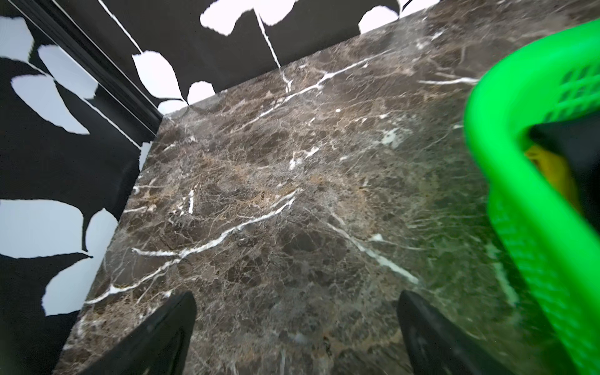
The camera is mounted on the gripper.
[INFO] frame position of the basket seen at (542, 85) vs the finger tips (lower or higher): higher
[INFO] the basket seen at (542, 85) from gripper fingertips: 180 mm
